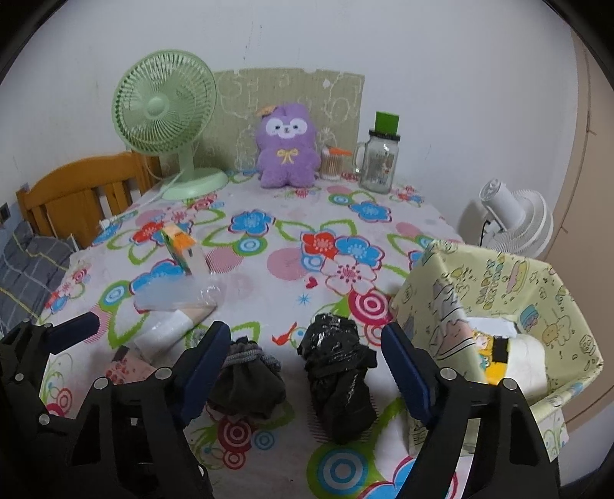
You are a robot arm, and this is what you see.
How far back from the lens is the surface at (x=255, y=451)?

13.1 cm

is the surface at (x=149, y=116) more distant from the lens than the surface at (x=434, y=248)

Yep

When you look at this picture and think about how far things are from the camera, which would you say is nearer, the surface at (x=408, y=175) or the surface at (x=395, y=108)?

The surface at (x=395, y=108)

